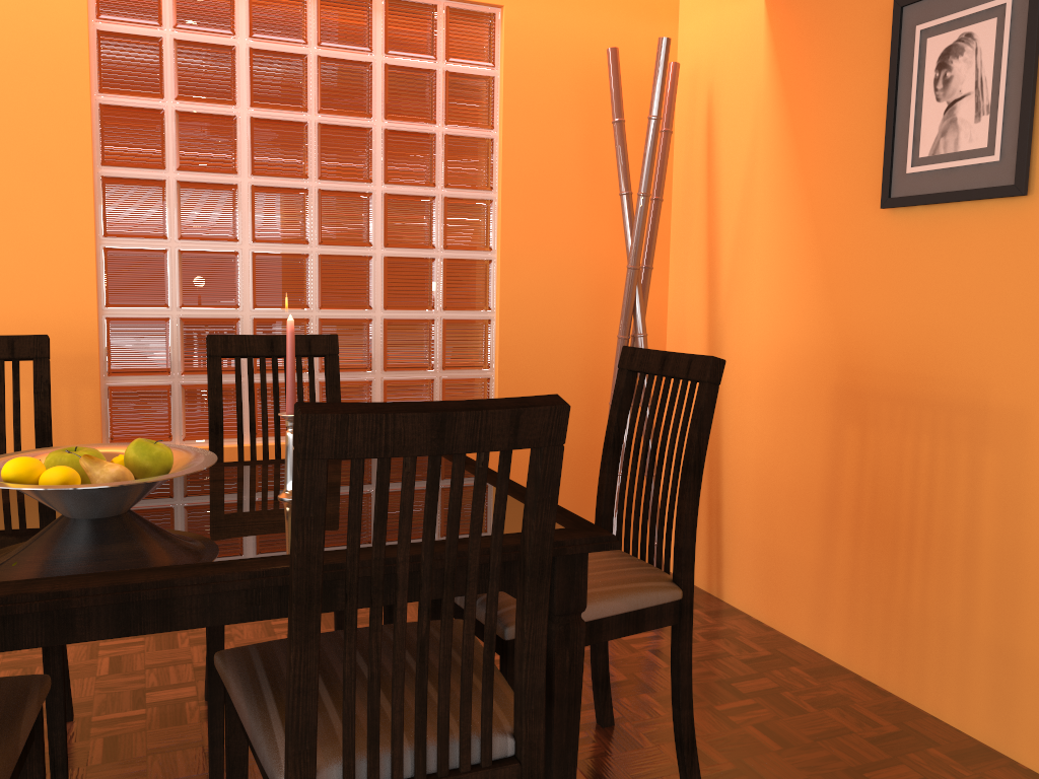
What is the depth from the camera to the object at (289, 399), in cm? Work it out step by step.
Edges: (293, 317), (285, 509)
Real size parallel to the image plane ≈ 30.1 cm
Size in pixels = √((293 − 285)² + (509 − 317)²) = 192 px
Focal length ≈ 900 px
Distance = focal length × real size ÷ size in pixels = 900 × 30.1 ÷ 192 = 141.1 cm
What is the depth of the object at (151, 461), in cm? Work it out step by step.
Edges: (123, 458), (173, 458)
Real size parallel to the image plane ≈ 7.4 cm
Size in pixels = 173 − 123 = 50 px
Distance = focal length × real size ÷ size in pixels = 900 × 7.4 ÷ 50 = 133.2 cm
